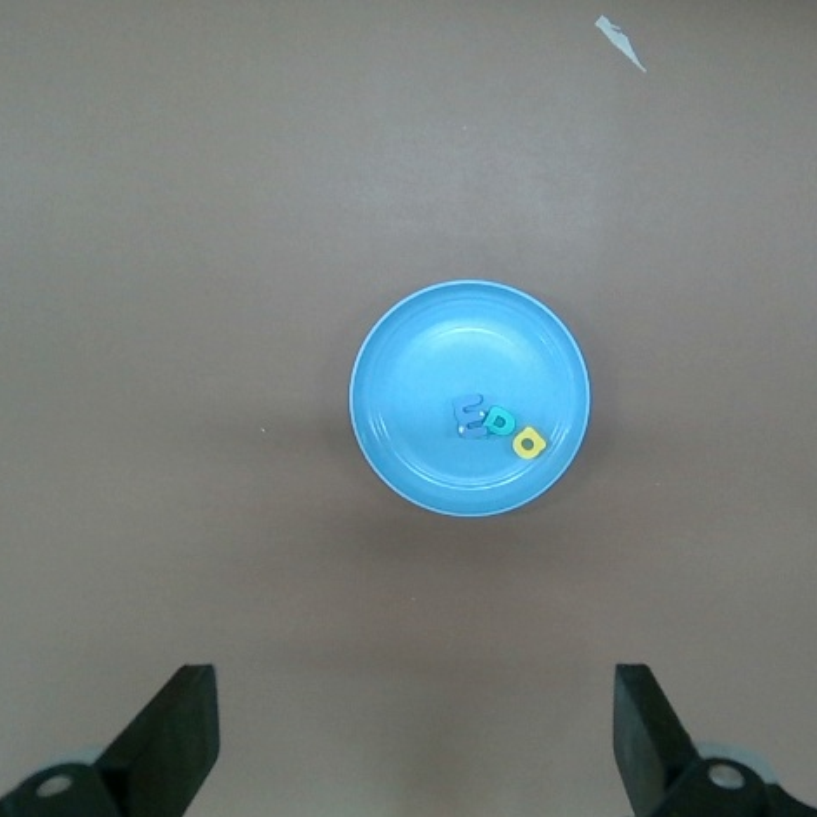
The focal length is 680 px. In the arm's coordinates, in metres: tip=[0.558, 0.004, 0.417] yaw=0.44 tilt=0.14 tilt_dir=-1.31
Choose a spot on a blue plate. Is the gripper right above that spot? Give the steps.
Blue plate: pixel (458, 343)
Spot straight below the gripper: (460, 388)
Error right in the picture ≈ -0.001 m
Error up in the picture ≈ 0.038 m
Picture right, in the arm's axes = (cos(yaw), sin(yaw)) = (cos(0.44), sin(0.44)) = (0.905, 0.426)
Picture up, in the arm's axes = (-sin(yaw), cos(yaw)) = (-0.426, 0.905)
Move = error right × picture right + error up × picture up = -0.001 × (0.905, 0.426) + 0.038 × (-0.426, 0.905) = (-0.017, 0.034) m
Goal = tip + move = (0.558, 0.004) + (-0.017, 0.034) = (0.541, 0.038) m
Length of the move = √((-0.017)² + 0.034²) = 0.038 m
Lined up (within 0.02 m)? 0.038 ≥ 0.02, so no
